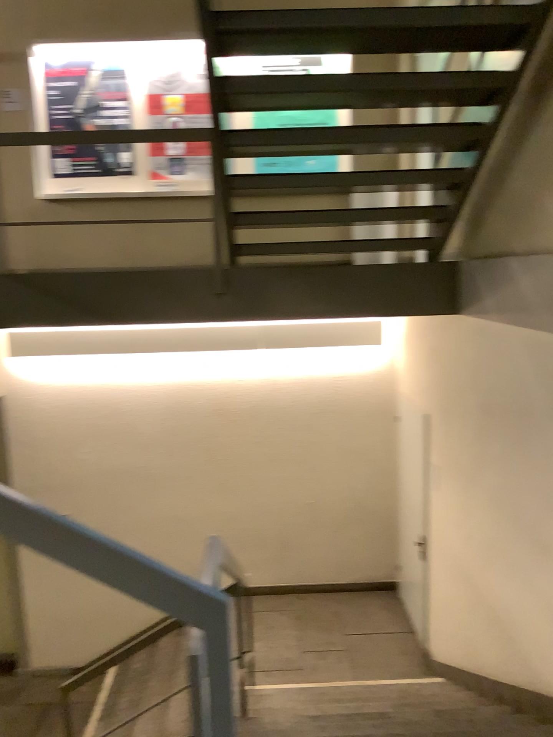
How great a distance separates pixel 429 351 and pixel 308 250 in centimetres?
105

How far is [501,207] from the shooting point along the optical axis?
12.3 feet

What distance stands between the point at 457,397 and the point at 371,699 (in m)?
1.82

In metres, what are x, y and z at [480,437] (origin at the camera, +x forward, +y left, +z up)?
(3.80, -1.28, -0.48)

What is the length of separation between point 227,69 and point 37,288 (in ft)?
6.75

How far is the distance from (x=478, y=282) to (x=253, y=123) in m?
1.76

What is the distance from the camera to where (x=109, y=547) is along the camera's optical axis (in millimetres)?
1246

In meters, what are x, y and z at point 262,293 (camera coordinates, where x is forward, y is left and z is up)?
(4.13, 0.09, 0.45)

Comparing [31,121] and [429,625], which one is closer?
[31,121]

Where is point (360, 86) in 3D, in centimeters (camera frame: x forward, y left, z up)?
(284, -39, 127)

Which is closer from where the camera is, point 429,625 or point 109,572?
point 109,572

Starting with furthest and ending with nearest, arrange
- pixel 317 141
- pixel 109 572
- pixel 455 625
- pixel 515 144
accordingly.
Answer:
pixel 455 625, pixel 515 144, pixel 317 141, pixel 109 572

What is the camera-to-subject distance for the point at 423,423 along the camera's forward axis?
4.43 m

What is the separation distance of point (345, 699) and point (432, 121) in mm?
3297

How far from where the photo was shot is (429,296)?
4.10 meters

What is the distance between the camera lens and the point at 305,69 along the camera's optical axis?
284 cm

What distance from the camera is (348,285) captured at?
4.14m

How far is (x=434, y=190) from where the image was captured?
11.6 ft

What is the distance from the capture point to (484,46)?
8.56ft

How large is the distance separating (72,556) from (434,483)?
310 centimetres

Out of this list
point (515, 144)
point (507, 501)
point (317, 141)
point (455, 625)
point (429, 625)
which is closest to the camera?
point (317, 141)

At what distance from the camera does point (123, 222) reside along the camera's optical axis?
4020mm

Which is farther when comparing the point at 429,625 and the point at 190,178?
the point at 429,625
